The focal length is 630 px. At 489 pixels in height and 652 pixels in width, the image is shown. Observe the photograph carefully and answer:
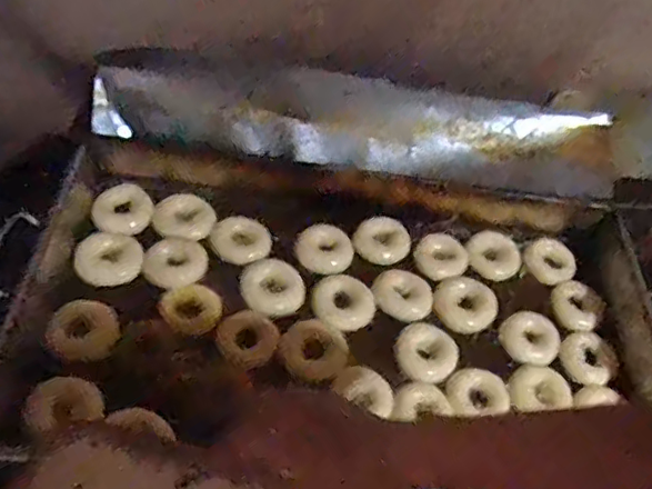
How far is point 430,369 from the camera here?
0.872m

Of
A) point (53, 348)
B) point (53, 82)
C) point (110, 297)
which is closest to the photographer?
point (53, 348)

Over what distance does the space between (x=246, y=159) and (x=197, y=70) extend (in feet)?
0.517

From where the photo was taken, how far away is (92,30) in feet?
3.128

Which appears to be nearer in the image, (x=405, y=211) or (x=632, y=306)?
(x=632, y=306)

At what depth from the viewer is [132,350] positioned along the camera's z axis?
849 mm

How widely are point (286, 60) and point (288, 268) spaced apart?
32.8 centimetres

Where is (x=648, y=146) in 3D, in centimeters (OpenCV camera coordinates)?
(57.2, -17.5, 109.3)

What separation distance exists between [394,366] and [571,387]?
257mm

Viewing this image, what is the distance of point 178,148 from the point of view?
1.040 meters

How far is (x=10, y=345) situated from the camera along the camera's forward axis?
74.3cm

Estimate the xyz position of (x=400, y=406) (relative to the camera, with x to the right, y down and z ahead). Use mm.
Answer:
(98, 212, 823)

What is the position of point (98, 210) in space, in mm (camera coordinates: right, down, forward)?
(-336, -50, 949)

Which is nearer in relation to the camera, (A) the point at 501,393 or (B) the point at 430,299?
(A) the point at 501,393

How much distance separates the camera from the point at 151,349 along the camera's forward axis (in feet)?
2.819

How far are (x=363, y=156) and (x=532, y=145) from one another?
0.282 metres

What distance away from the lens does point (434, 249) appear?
1033 millimetres

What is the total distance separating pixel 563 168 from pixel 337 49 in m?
0.419

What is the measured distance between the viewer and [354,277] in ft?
3.187

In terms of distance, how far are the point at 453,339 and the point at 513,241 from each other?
230 mm

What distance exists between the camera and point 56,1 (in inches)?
36.46

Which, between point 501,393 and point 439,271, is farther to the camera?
point 439,271

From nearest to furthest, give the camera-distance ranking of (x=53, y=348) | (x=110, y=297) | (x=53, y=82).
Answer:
1. (x=53, y=348)
2. (x=110, y=297)
3. (x=53, y=82)
